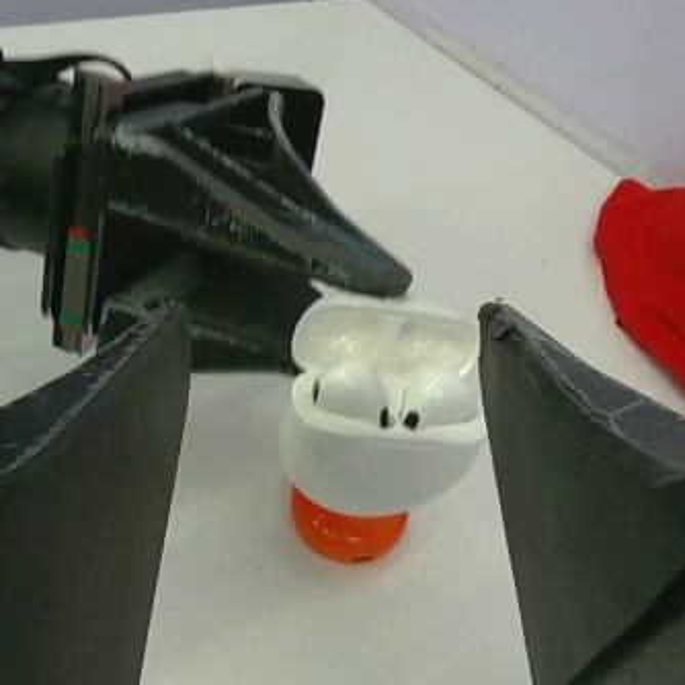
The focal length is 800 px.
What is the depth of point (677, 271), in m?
0.464
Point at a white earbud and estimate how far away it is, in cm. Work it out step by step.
Location: (437, 398)
Edges: (437, 370), (437, 425)
Size in pixels = 425 - 370 = 55 px
True size ~ 1.2 cm
Depth = focal length * true size / size in pixels = 800 * 1.2 / 55 = 17.5 cm
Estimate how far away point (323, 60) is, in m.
0.676
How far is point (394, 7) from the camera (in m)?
0.778
